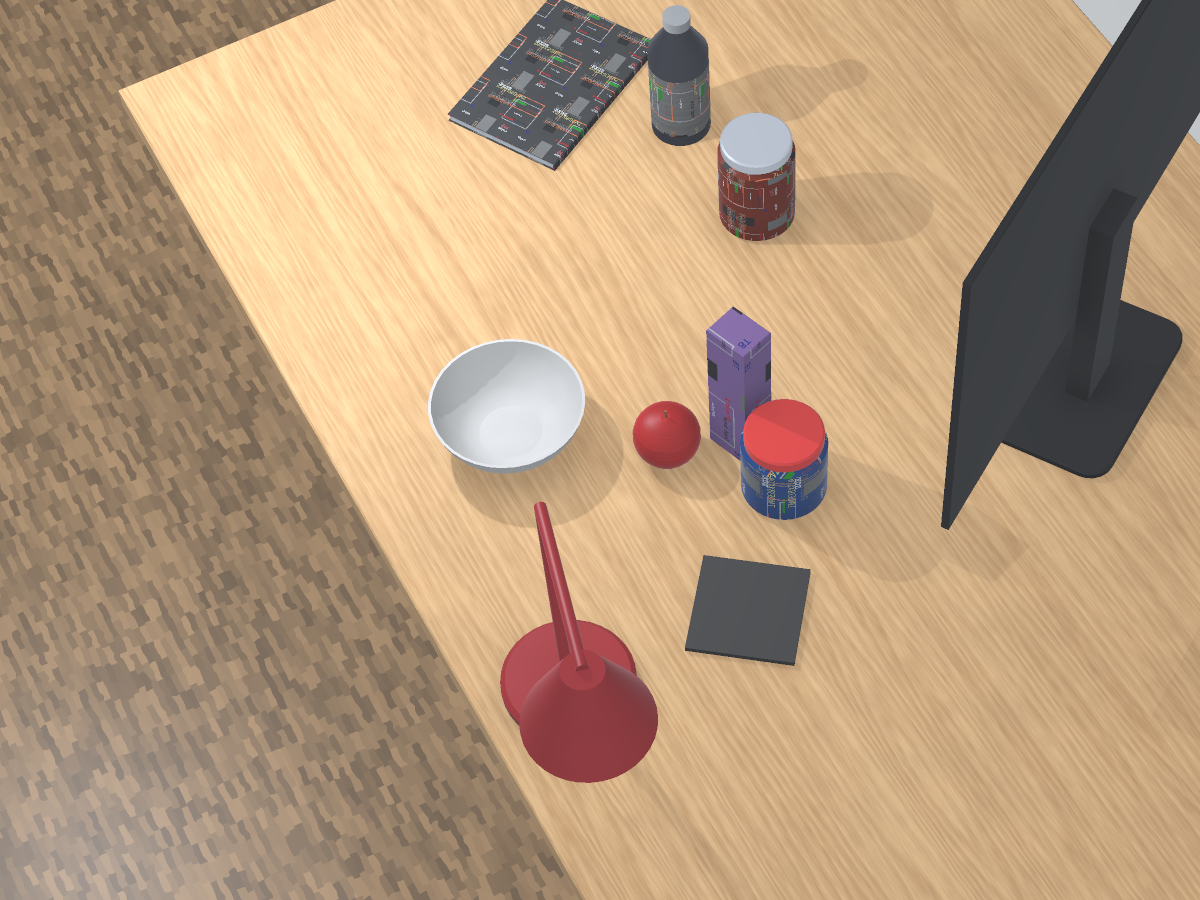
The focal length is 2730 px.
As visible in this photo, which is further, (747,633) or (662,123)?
(662,123)

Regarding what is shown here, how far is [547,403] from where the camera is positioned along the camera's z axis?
2.845m

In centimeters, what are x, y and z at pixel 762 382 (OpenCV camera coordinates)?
(16.1, -6.7, 271.2)

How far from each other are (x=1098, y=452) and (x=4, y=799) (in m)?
1.645

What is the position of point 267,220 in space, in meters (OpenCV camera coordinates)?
(-0.367, -0.254, 3.017)

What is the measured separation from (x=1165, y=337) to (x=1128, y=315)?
0.046 meters

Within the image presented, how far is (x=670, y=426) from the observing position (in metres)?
2.756

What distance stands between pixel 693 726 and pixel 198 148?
93.0cm

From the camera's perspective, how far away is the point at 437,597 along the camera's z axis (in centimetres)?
273.1

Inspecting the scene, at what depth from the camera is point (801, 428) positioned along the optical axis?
2700 mm

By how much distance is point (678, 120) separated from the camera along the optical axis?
9.872 ft

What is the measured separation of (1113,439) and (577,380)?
0.550 meters

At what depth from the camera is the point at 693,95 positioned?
9.778ft

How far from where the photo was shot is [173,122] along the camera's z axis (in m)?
3.106

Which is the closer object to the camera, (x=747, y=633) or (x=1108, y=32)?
(x=747, y=633)

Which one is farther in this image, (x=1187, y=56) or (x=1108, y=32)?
(x=1108, y=32)

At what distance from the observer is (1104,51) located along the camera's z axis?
308.9 centimetres
